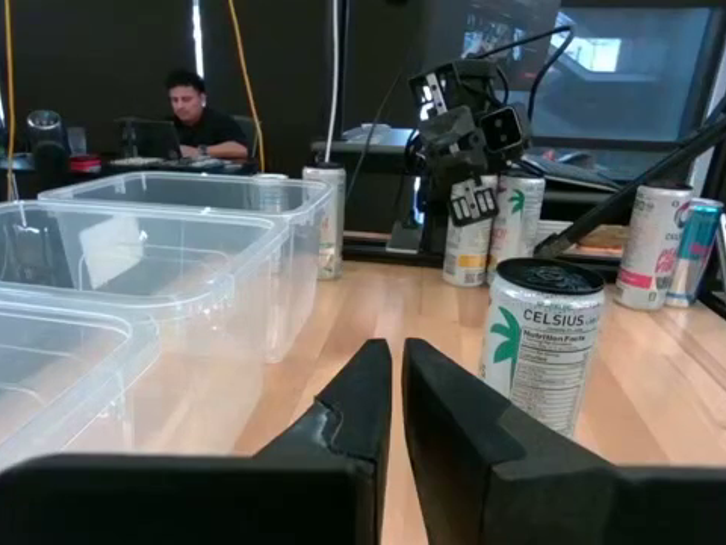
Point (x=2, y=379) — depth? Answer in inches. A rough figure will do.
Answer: Around 9 in.
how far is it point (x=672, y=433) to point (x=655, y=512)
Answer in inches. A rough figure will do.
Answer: Around 17 in.
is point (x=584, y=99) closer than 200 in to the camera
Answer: Yes.
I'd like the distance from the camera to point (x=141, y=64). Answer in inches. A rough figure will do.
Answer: Around 113 in.
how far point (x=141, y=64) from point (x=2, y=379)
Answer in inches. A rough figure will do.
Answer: Around 124 in.
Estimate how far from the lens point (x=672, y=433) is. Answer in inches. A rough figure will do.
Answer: Around 16 in.
